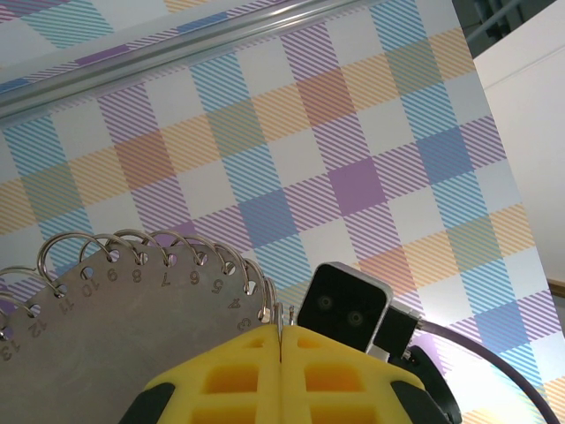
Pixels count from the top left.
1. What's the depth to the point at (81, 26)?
The depth is 0.490 metres.
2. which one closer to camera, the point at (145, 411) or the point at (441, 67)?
Should be the point at (145, 411).
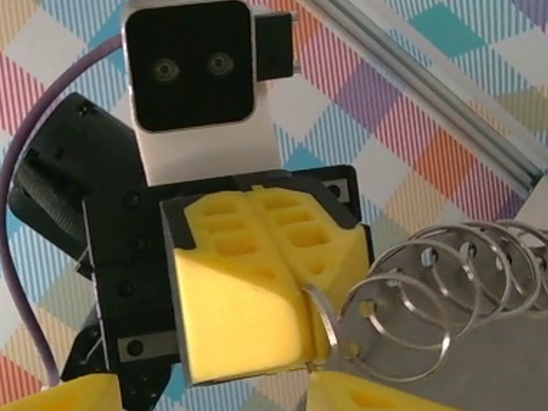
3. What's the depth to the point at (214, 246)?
The depth is 0.144 metres.
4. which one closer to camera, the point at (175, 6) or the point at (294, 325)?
Should be the point at (294, 325).
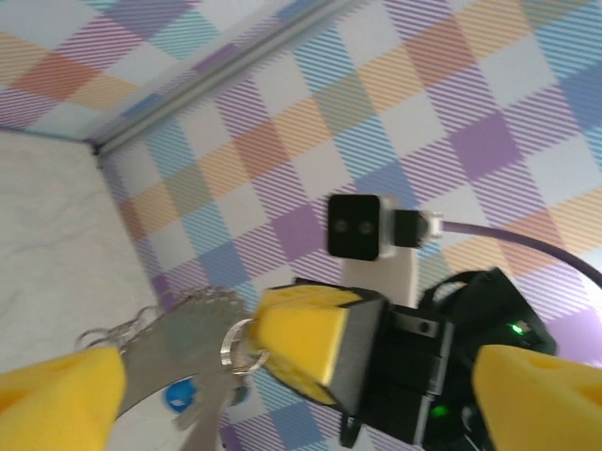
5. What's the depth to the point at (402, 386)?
The depth is 0.190 metres.
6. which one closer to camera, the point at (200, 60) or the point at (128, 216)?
Should be the point at (200, 60).
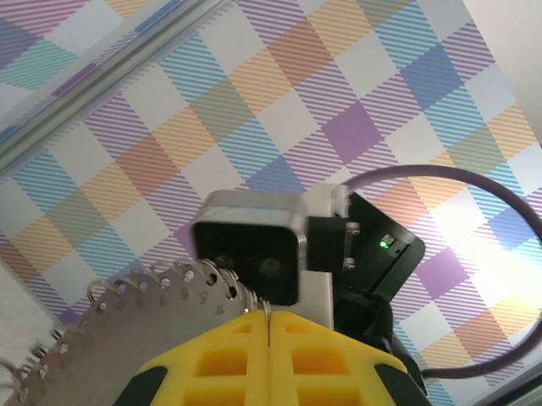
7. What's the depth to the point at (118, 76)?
The depth is 0.575 metres.
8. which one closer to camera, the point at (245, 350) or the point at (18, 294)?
Should be the point at (245, 350).
